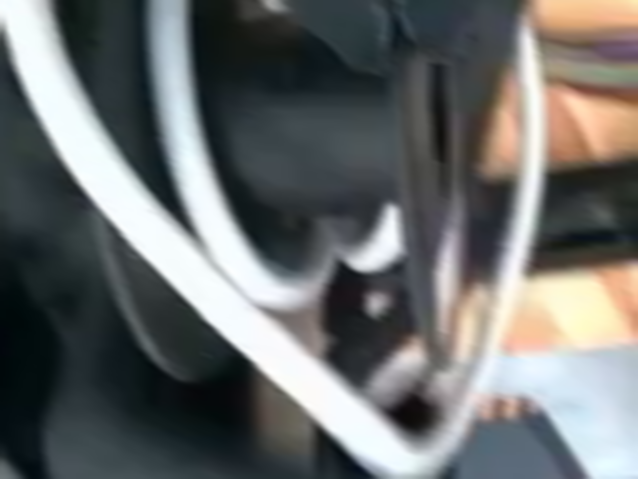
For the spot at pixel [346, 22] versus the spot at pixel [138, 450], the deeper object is the spot at pixel [138, 450].
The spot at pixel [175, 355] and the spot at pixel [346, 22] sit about 0.069 m from each other.
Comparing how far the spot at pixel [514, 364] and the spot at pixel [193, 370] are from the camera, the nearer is the spot at pixel [193, 370].
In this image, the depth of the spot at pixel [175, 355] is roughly 0.146 m.
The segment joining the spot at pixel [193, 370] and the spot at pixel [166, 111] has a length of 0.040 m.
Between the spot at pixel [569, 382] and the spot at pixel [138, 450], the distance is 2.114 m.
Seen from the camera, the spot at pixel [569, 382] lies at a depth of 2.156 m.
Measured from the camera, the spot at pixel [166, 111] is 0.131 m away.
